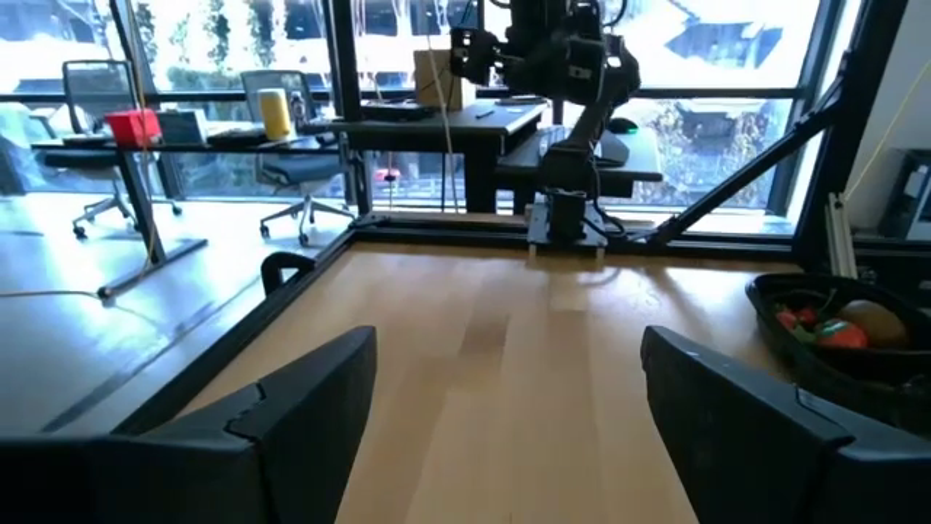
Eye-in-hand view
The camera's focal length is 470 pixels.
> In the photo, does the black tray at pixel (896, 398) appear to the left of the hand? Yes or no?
No.
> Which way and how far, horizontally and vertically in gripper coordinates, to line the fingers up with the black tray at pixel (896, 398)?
Right by 0.337 m; down by 0.175 m.
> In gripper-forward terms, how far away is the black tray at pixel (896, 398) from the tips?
0.225 m.
